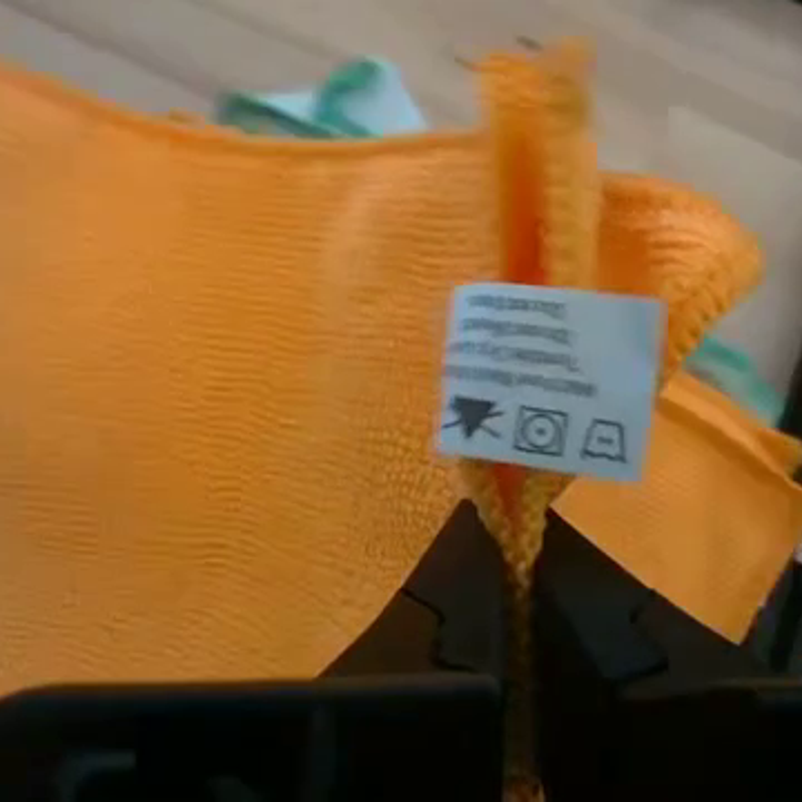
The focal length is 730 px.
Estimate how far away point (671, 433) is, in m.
0.188
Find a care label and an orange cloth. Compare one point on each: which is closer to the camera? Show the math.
Care label: at (551, 348), depth ≈ 8.2 cm
Orange cloth: at (94, 480), depth ≈ 17.3 cm
Compare the depths: 8.2 < 17.3
Closer: care label
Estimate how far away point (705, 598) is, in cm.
18.4
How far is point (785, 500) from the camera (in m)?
0.192
